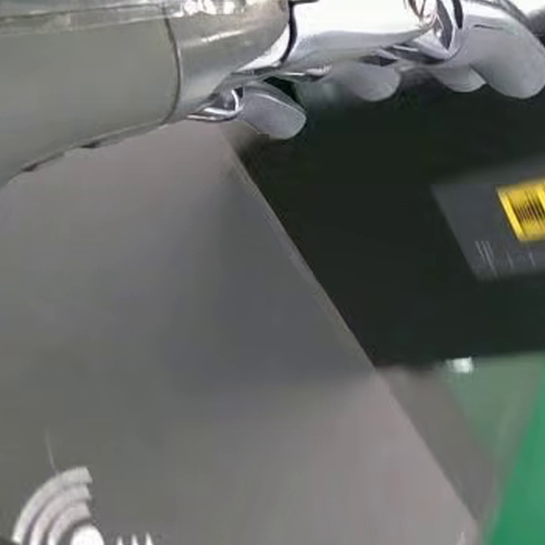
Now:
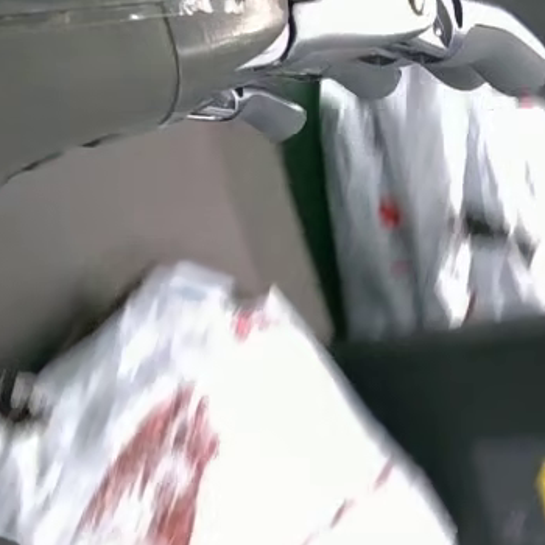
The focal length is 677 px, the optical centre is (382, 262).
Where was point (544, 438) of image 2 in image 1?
[501, 164]
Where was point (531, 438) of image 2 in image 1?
[490, 167]
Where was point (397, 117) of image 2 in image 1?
out of view
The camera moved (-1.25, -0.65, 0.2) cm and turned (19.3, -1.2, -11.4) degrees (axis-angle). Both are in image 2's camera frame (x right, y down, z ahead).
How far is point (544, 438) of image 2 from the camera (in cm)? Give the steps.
Same point in image 1: (501, 164)
Lens distortion: small
Corrected for the turn = (501, 164) rotated by (-19.3, 1.2, 11.4) degrees = (512, 421)
Disparity in x = 512 - 544 = -32 px
Pixels from centre = 512 - 382 = 130 px
Depth = (focal length * move right - pixels from centre * move ahead) / disparity = (677 * (-1.25) - 130 * 0.2) / (-32) = (-846.25 - 26) / (-32) = -872.25 / (-32) = 27.3 cm
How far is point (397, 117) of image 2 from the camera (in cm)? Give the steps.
Same point in image 1: out of view, so can't triangulate
Depth by eye ≈ 41.3 cm
